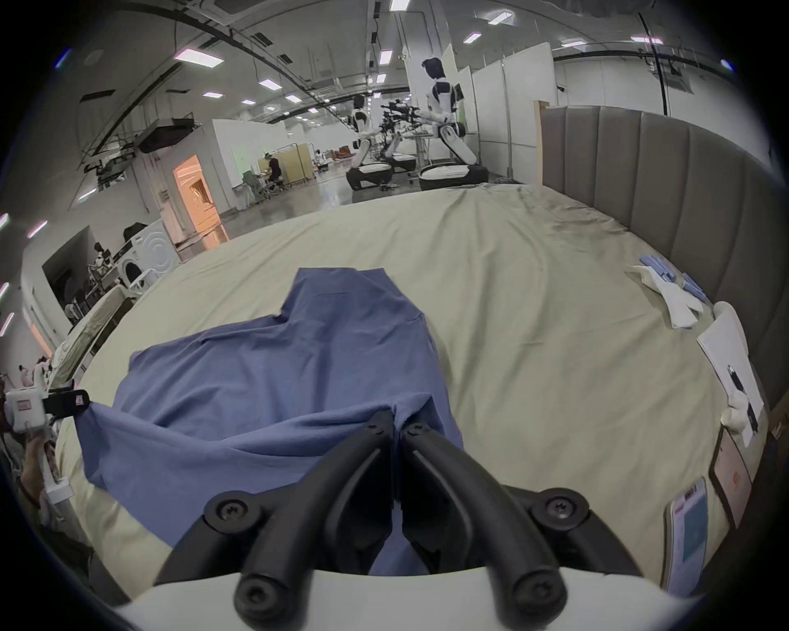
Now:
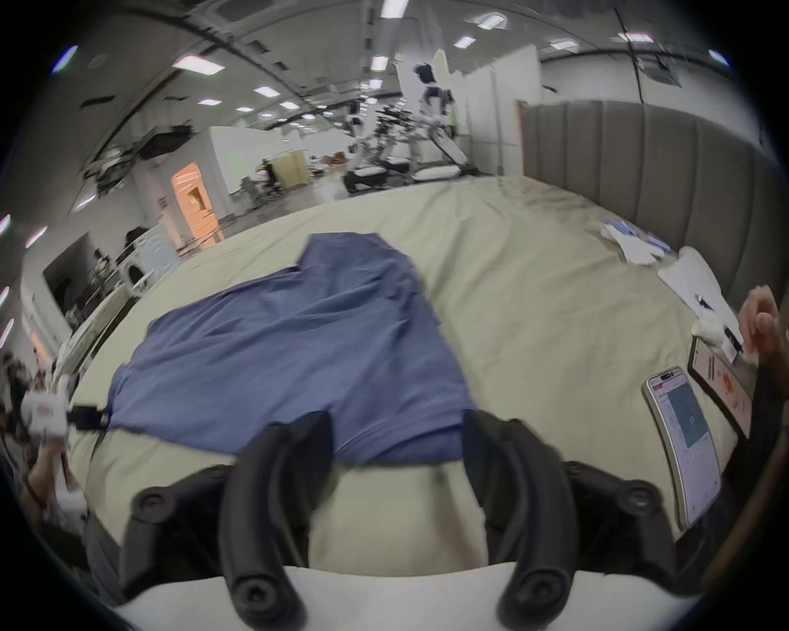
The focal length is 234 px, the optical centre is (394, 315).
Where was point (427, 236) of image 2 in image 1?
[447, 277]
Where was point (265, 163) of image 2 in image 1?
[268, 157]
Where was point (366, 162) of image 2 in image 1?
[371, 158]
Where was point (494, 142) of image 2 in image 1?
[504, 141]
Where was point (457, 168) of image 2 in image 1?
[466, 168]
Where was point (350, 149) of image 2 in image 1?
[355, 145]
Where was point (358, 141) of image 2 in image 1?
[363, 137]
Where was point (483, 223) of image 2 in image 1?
[513, 258]
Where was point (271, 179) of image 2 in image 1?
[274, 173]
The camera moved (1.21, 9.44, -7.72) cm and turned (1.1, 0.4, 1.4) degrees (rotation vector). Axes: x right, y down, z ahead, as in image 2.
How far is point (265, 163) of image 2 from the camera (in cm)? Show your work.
Match in image 1: (268, 157)
Lens distortion: too large to triangulate
Depth ≈ 576.4 cm
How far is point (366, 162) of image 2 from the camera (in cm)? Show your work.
Match in image 1: (371, 158)
Lens distortion: too large to triangulate
Depth ≈ 356.2 cm
